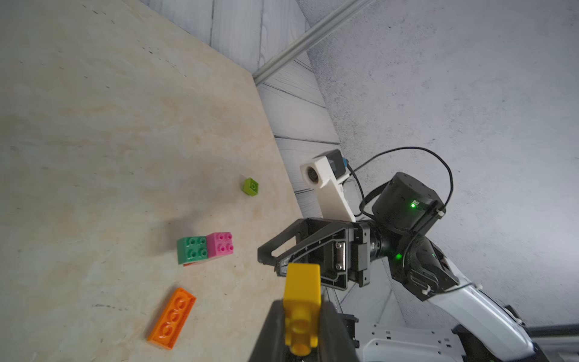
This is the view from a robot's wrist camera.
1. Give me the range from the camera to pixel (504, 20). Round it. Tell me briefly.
The distance between the lens and pixel (504, 20) is 53 cm.
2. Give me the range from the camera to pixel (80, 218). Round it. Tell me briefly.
The distance between the lens and pixel (80, 218) is 23 cm.
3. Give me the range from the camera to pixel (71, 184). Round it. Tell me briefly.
The distance between the lens and pixel (71, 184) is 23 cm.
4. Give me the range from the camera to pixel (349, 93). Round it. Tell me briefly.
The distance between the lens and pixel (349, 93) is 71 cm.
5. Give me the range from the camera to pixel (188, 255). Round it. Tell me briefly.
The distance between the lens and pixel (188, 255) is 27 cm.
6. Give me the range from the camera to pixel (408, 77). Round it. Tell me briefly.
The distance between the lens and pixel (408, 77) is 63 cm.
